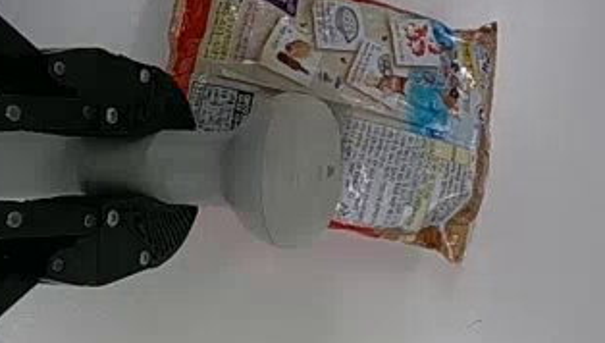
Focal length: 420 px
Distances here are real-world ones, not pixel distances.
(1) How far would I have to move to get from the spot at pixel (330, 52) to the spot at pixel (72, 2) in a straight line? Tell me briefly.
Solution: About 6.2 inches.
(2) How far would I have to move to get from the spot at pixel (463, 110) to the spot at pixel (498, 157) in a straight line? Tell me briefly.
Solution: About 3.4 inches.
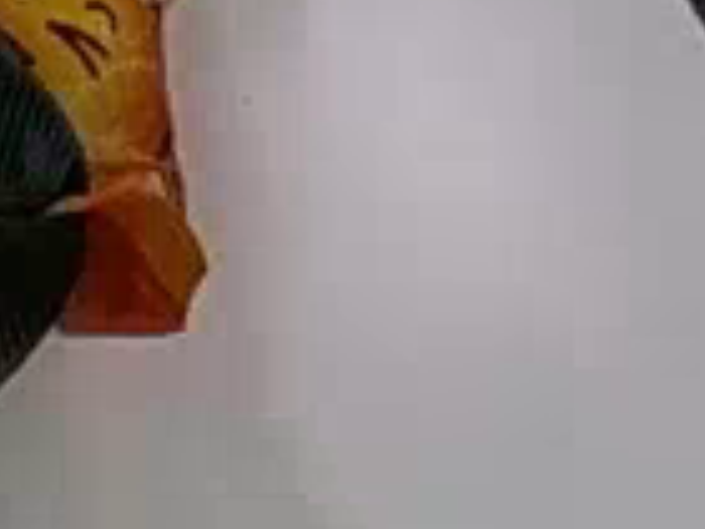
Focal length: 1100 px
(3) How far would I have to move to get from the spot at pixel (576, 440) to the spot at pixel (415, 138) in a straight line? Tell me briefly.
Solution: About 3.9 inches.
(4) How far would I have to move to get from the spot at pixel (662, 471) to the spot at pixel (450, 506) in a straight line? Tell me briefly.
Solution: About 2.5 inches.
